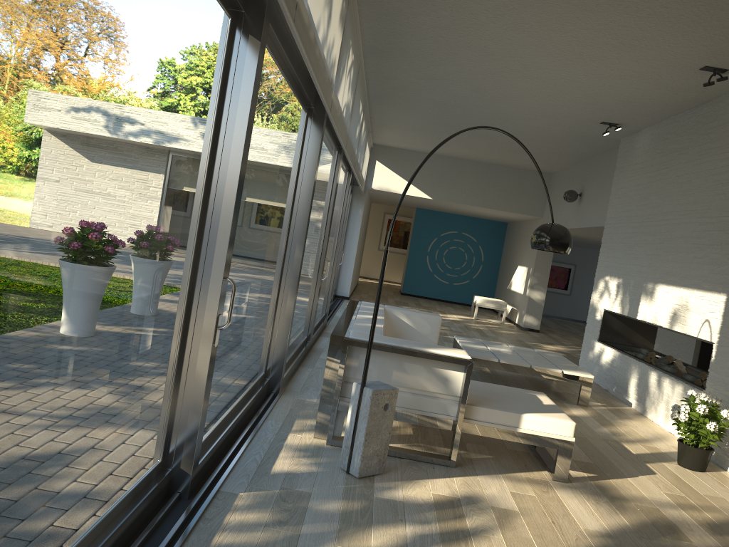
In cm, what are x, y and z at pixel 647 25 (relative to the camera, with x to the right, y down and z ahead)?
(199, -169, 445)

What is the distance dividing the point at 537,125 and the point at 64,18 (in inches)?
294

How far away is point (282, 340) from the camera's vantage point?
4.62 m

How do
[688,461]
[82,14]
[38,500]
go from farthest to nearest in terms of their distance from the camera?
[688,461] > [38,500] > [82,14]

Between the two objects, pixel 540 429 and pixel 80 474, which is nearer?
pixel 80 474

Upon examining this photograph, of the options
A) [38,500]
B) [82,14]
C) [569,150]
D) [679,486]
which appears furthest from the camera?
[569,150]

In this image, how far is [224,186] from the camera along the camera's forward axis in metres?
2.71

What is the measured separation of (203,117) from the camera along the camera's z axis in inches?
98.6

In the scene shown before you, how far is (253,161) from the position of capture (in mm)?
3102

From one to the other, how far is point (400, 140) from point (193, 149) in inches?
355

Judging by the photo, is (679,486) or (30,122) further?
(679,486)

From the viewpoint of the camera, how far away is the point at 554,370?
6082mm

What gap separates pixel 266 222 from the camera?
372 cm

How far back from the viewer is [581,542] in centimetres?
299

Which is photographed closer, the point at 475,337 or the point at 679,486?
the point at 679,486

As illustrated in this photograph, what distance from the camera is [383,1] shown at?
4.84 meters

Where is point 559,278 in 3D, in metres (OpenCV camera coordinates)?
(5.13, 0.36, 16.64)

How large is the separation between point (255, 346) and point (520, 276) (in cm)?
999

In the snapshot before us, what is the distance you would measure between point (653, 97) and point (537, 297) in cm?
651

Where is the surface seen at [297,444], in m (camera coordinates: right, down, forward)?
(-0.39, 1.04, 3.67)

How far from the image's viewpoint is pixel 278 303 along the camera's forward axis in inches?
182

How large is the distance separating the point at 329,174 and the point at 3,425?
474 cm

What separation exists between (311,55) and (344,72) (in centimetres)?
185
